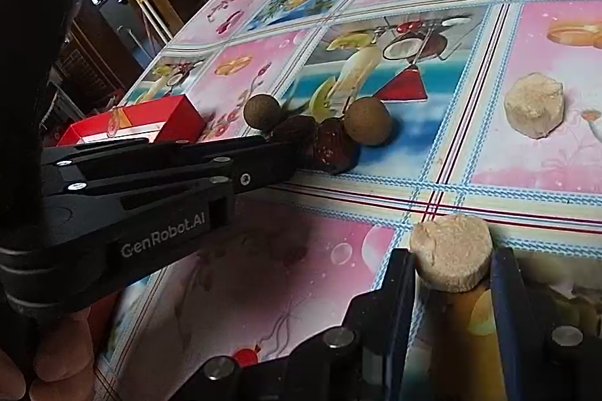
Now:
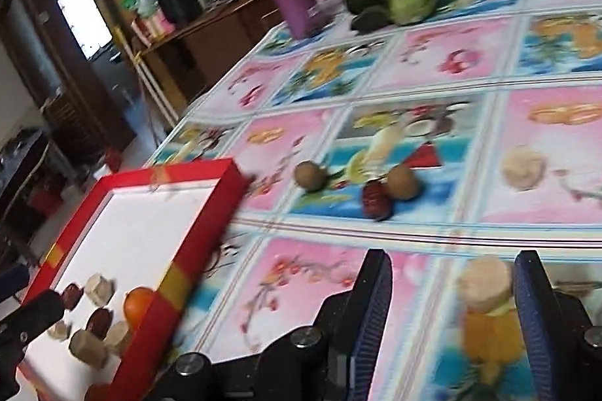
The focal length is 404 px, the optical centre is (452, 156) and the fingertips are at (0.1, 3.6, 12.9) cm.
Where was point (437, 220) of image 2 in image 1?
[412, 176]
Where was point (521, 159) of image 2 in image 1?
[534, 93]
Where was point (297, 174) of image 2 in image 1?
[246, 110]
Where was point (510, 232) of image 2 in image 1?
[514, 202]
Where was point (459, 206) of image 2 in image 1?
[443, 157]
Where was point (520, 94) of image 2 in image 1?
[536, 7]
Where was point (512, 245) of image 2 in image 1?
[517, 222]
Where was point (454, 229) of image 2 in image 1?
[434, 192]
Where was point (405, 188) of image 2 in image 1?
[374, 128]
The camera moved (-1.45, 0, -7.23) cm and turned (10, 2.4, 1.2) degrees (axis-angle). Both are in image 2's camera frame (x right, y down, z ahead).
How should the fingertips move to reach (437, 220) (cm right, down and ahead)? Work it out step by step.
In image 1: (412, 176)
Lens distortion: small
Corrected for the turn = (412, 176) rotated by (-10, -2.4, -1.2) degrees = (395, 249)
Shift in x = 395 - 437 = -42 px
Pixels from centre = 395 - 452 = -57 px
Depth = (focal length · move right - pixels from centre · move ahead) / shift = (404 · (-1.45) - (-57) · (-7.23)) / (-42) = (-585.8 - 412.11) / (-42) = -997.91 / (-42) = 23.8 cm
Right of the camera = (x - centre x) · depth / focal length = (437 - 452) · 23.8 / 404 = -0.9 cm
Down from the camera = (y - centre y) · depth / focal length = (220 - 156) · 23.8 / 404 = 3.8 cm
Offset = (right, down, depth) - fingertips = (-0.9, 3.8, 23.8) - (0.1, 3.6, 12.9) = (-1.0, 0.2, 10.9) cm
Between the fingers? no
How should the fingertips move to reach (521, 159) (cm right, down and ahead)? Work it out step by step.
In image 1: (534, 93)
Lens distortion: small
Corrected for the turn = (534, 93) rotated by (-10, -2.4, -1.2) degrees = (515, 163)
Shift in x = 515 - 521 = -6 px, too small to triangulate
Depth ≈ 24.6 cm
Right of the camera = (x - centre x) · depth / focal length = (521 - 452) · 24.6 / 404 = 4.2 cm
Down from the camera = (y - centre y) · depth / focal length = (159 - 156) · 24.6 / 404 = 0.2 cm
Offset = (right, down, depth) - fingertips = (4.2, 0.2, 24.6) - (0.1, 3.6, 12.9) = (4.1, -3.4, 11.7) cm
Between the fingers? no
